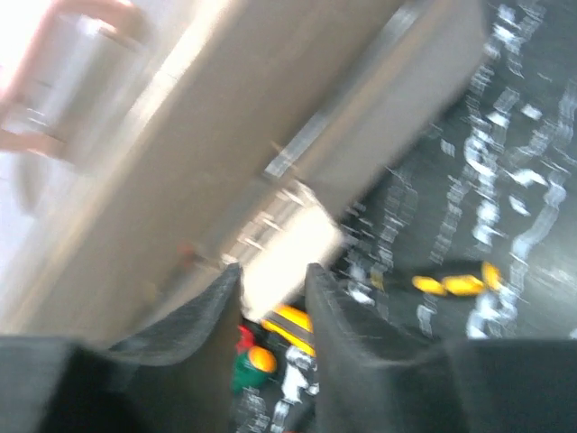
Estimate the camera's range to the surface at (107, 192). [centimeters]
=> About 22.1 centimeters
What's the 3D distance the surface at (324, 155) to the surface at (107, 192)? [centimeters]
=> About 13.3 centimeters
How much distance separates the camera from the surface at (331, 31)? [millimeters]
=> About 217 millimeters
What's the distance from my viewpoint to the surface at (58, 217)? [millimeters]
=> About 238 millimeters
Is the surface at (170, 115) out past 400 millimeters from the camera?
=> No
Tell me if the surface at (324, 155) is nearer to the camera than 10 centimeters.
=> No
